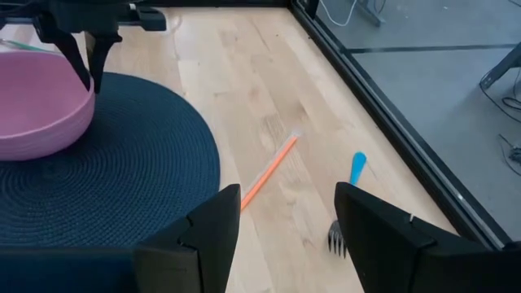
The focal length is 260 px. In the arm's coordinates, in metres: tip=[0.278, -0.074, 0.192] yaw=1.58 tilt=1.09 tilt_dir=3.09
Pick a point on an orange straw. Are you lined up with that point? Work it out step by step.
Orange straw: pixel (269, 172)
Spot straight below the gripper: below the picture
Gap right in the picture ≈ 0.022 m
Gap up in the picture ≈ 0.153 m
Picture right, in the arm's axes = (cos(yaw), sin(yaw)) = (cos(1.58), sin(1.58)) = (-0.009, 1.000)
Picture up, in the arm's axes = (-sin(yaw), cos(yaw)) = (-1.000, -0.009)
Move = gap right × picture right + gap up × picture up = 0.022 × (-0.009, 1.000) + 0.153 × (-1.000, -0.009) = (-0.153, 0.021) m
Target = tip + move = (0.278, -0.074) + (-0.153, 0.021) = (0.125, -0.053) m
Length of the move = √((-0.153)² + 0.021²) = 0.154 m
Lined up (within 0.02 m)? 0.154 ≥ 0.02, so no
